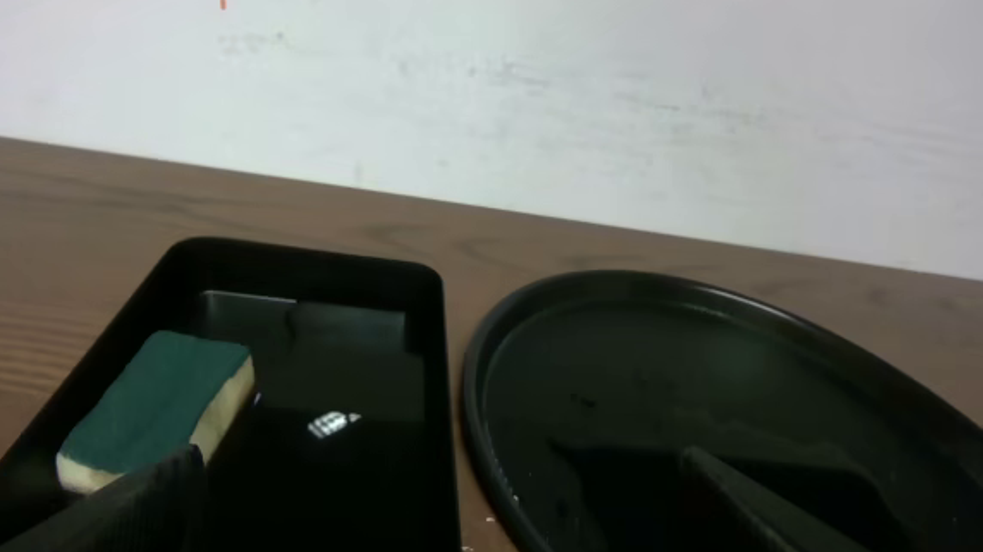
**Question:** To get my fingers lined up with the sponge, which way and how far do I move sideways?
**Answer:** Left by 13.2 cm

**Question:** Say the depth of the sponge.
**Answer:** 27.2 cm

